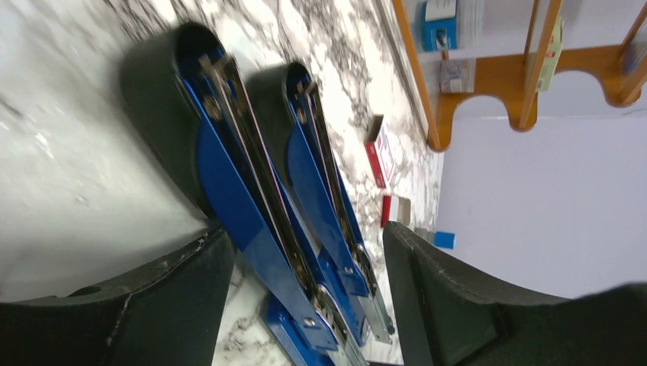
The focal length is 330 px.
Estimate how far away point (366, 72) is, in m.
0.30
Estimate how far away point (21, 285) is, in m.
0.08
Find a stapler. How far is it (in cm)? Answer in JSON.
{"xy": [189, 108], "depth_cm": 9.6}
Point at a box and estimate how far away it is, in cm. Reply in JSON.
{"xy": [378, 149], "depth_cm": 31.6}
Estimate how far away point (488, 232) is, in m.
0.81
